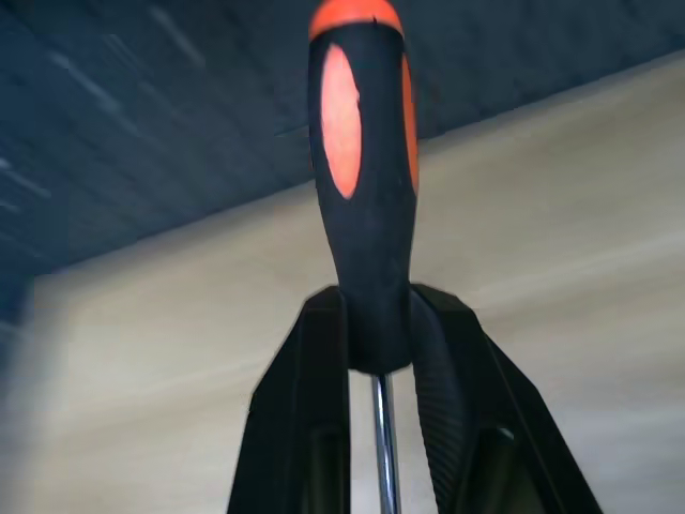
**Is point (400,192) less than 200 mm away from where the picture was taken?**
yep

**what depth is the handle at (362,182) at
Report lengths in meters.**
approx. 0.084 m

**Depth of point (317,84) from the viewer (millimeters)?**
approx. 84 mm

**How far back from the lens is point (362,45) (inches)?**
approx. 3.2 in

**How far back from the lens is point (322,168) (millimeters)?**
approx. 87 mm

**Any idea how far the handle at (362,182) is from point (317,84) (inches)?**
approx. 0.9 in

